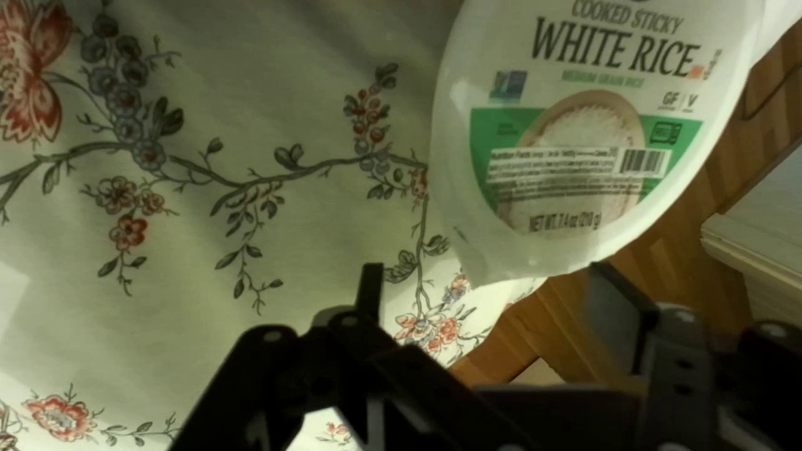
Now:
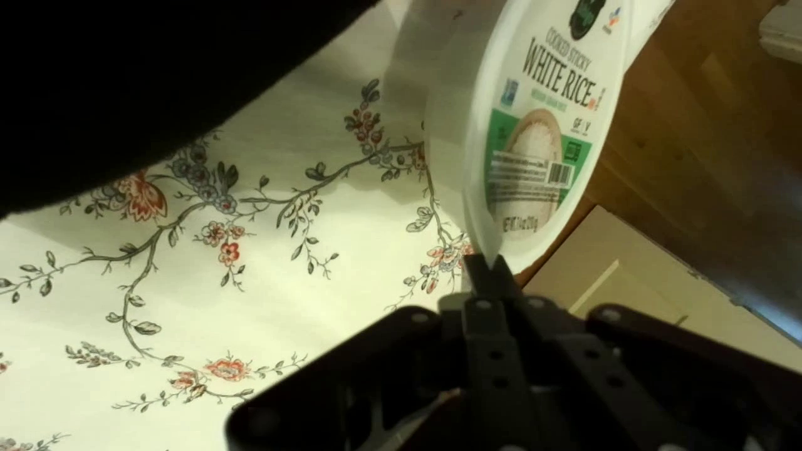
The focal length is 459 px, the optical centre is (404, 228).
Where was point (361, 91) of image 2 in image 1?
[375, 71]
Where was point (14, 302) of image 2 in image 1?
out of view
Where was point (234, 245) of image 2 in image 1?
[141, 223]
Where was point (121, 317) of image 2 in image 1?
out of view
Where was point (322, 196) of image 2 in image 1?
[286, 194]
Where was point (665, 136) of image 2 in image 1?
hidden
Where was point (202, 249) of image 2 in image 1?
[90, 211]
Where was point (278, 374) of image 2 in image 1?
[137, 445]
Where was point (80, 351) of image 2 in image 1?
out of view
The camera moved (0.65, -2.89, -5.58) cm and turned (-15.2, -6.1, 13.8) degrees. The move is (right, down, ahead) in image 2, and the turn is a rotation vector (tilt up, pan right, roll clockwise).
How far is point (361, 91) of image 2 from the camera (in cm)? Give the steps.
Match in image 1: (375, 71)
Lens distortion: small
Corrected for the turn = (375, 71) rotated by (15.2, 6.1, -13.8) degrees = (366, -72)
Shift in y = -72 - 91 = -163 px
Pixels from centre = -72 - 228 = -300 px
Depth = (focal length * move down - pixels from centre * move ahead) / shift = (459 * (-2.89) - (-300) * (-5.58)) / (-163) = (-1326.51 - 1674) / (-163) = -3000.51 / (-163) = 18.4 cm
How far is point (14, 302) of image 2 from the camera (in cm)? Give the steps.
Match in image 1: out of view, so can't triangulate
Depth ≈ 17.6 cm
